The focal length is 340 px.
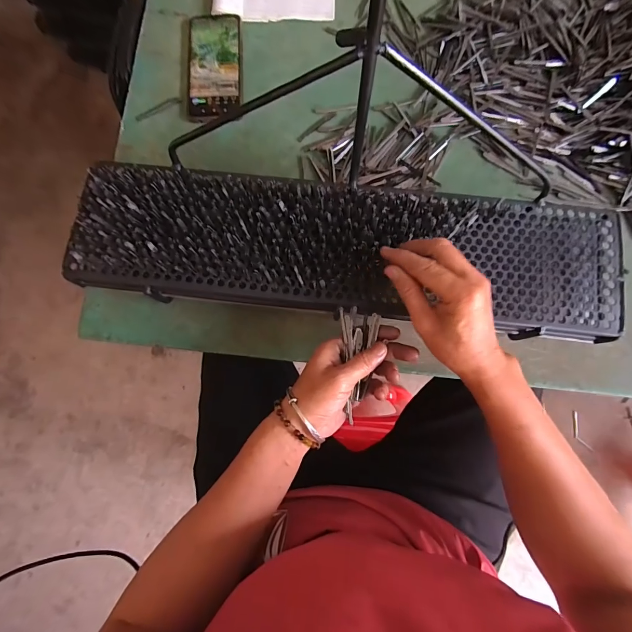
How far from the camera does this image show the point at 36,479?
3.340 feet

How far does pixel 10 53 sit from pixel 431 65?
4.780 ft

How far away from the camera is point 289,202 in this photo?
14.69 inches

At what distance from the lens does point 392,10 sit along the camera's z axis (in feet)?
1.656

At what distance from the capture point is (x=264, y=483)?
30.8 centimetres

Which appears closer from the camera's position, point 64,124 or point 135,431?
point 135,431

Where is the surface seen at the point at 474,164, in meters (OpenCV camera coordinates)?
(0.216, -0.206, 0.464)

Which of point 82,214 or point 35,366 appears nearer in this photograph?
point 82,214

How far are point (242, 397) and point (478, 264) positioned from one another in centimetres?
38.6

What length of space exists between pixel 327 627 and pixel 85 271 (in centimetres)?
40.0

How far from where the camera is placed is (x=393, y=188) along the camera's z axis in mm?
451

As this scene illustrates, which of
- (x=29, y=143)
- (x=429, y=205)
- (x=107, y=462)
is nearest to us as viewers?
(x=429, y=205)

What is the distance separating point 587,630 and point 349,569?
209 millimetres

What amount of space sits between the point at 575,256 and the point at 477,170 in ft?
0.575

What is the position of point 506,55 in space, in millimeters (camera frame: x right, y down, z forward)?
(263, -359, 472)

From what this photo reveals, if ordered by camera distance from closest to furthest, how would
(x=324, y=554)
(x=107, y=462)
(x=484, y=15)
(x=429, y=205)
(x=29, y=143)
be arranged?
1. (x=324, y=554)
2. (x=429, y=205)
3. (x=484, y=15)
4. (x=107, y=462)
5. (x=29, y=143)

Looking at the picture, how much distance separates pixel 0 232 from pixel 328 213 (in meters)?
1.290

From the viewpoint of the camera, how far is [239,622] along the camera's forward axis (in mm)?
223

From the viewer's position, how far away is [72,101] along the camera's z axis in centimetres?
119.8

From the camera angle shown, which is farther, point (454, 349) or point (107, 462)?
point (107, 462)

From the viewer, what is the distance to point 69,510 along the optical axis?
1.013m

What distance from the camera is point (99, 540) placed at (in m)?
0.978

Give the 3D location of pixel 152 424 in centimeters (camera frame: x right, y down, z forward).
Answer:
(-48.6, 32.4, 103.2)
